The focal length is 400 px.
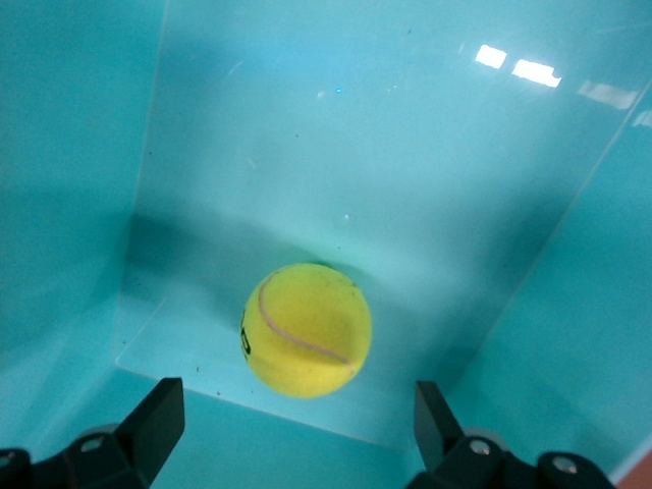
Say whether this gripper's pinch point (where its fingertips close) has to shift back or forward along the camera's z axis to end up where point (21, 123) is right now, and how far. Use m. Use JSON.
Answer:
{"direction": "back", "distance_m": 0.040}

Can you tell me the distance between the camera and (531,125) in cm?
18.8

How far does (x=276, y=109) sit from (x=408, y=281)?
116 mm

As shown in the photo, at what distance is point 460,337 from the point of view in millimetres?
236

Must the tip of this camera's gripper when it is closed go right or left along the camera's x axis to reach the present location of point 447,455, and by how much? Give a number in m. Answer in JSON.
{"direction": "right", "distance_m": 0.042}

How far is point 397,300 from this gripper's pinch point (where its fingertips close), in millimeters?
87

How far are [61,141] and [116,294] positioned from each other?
11.3cm

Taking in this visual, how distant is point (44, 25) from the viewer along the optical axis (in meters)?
0.12

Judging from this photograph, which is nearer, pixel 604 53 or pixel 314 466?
pixel 604 53

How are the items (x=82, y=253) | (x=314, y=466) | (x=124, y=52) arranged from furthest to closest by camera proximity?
(x=314, y=466), (x=82, y=253), (x=124, y=52)

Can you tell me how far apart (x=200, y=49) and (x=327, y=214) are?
0.10 m

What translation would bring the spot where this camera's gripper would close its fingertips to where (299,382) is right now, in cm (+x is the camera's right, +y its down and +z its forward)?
(-0.2, 0.0, 0.9)

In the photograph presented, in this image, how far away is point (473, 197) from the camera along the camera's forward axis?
0.665ft

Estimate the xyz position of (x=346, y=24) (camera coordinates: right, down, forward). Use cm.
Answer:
(0.8, -9.8, 17.3)

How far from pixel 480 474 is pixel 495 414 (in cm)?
12.9

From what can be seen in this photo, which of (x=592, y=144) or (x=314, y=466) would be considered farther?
(x=314, y=466)

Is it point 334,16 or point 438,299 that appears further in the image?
point 438,299

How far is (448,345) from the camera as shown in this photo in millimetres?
239

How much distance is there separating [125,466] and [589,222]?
0.21 meters

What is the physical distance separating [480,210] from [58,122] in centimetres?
18.9

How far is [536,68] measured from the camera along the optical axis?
178mm

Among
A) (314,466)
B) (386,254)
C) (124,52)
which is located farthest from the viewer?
(314,466)

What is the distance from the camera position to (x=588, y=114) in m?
0.18

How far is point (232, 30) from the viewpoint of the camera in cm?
17.5

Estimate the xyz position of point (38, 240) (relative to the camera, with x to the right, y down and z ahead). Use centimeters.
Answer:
(-11.2, -0.2, 15.0)

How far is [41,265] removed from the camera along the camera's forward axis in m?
0.16

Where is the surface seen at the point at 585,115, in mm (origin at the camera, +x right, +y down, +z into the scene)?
(122, -62, 185)
